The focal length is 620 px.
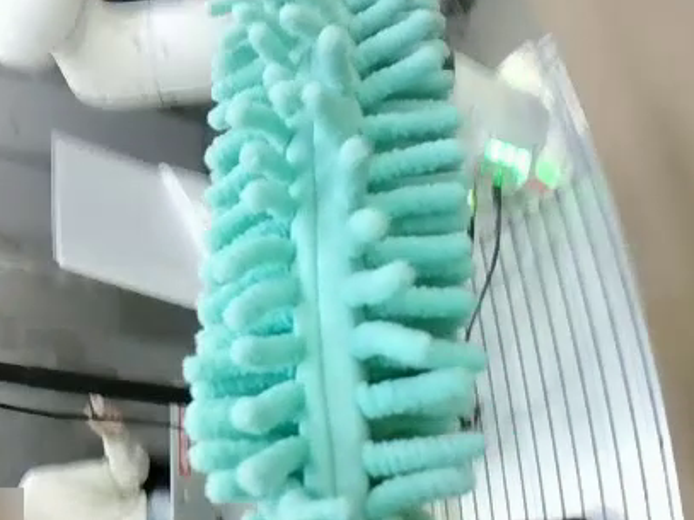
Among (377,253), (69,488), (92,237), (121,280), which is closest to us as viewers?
(377,253)

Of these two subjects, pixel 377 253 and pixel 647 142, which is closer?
pixel 377 253

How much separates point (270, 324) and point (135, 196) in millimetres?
1008

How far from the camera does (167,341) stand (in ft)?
9.606

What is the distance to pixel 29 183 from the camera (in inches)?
111.85

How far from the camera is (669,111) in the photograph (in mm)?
523

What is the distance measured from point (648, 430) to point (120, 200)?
0.873 m

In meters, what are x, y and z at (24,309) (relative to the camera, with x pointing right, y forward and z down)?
(-1.472, 2.545, 0.206)

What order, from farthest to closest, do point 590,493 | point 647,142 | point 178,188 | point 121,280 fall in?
point 178,188 > point 121,280 > point 590,493 > point 647,142

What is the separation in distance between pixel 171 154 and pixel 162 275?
2.836m

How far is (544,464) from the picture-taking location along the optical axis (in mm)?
727

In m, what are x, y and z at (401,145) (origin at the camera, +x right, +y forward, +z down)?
(0.012, 0.137, -0.026)

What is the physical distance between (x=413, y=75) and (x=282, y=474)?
9.3 centimetres

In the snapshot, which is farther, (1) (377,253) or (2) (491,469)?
(2) (491,469)

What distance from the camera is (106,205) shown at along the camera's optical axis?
0.940 meters

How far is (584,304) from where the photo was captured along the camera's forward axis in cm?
73.2

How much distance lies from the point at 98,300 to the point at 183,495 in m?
2.073

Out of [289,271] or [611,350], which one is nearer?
[289,271]

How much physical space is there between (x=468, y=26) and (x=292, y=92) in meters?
2.196

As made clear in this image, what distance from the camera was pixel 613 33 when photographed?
0.595 metres

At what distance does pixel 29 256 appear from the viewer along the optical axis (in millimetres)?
2685

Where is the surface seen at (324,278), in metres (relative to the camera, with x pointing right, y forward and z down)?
(-0.005, 0.126, 0.004)

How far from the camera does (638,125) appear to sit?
1.815 ft
